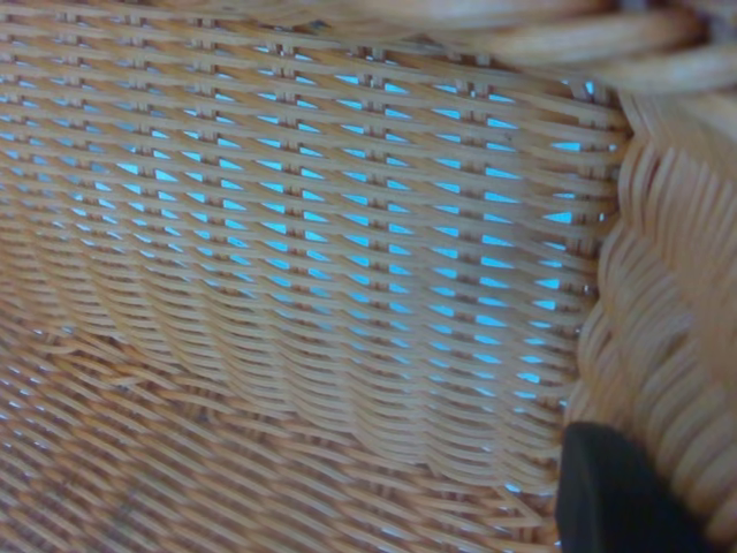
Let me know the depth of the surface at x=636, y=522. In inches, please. 3.5 inches
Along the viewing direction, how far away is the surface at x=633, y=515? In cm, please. 9.1 centimetres
